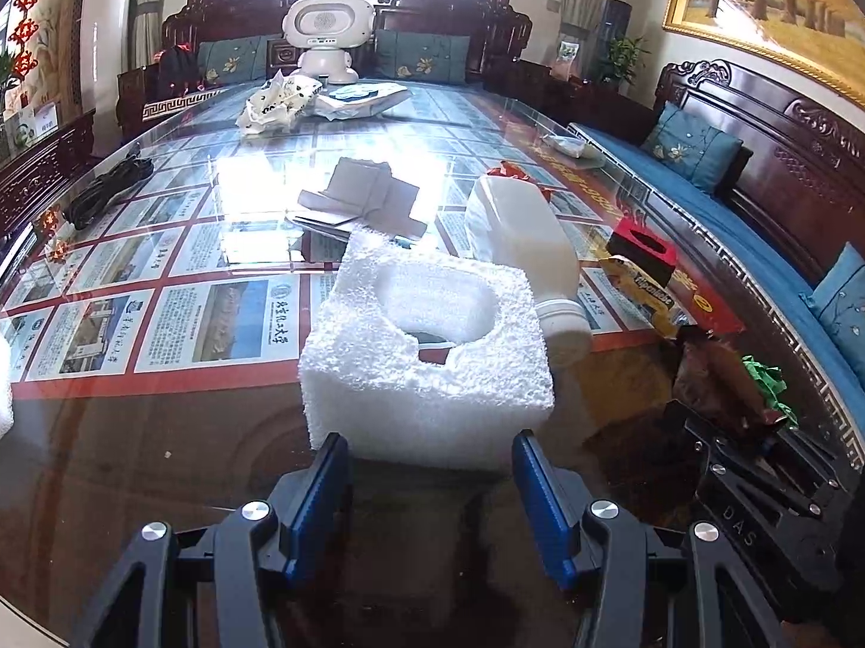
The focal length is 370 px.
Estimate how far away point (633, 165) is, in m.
1.033
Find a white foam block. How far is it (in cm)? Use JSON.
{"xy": [457, 414], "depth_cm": 11.7}
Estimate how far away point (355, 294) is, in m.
0.130
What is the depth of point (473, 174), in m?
0.385
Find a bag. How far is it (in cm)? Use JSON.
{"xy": [186, 78], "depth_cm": 117.1}
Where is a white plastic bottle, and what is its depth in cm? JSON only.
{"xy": [513, 229], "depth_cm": 18.9}
